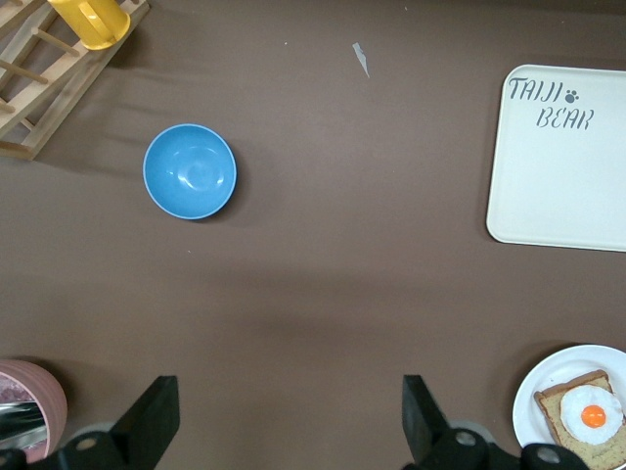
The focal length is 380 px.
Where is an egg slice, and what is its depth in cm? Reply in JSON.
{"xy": [592, 415], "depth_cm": 57.7}
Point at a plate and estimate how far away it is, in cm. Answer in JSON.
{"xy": [558, 195], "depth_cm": 57.8}
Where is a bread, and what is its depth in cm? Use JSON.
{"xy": [607, 455], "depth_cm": 59.1}
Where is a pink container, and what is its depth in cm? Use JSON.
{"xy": [29, 376], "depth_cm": 57.4}
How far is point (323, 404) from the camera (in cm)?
62.5
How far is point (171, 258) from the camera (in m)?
0.61
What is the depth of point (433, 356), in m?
0.61
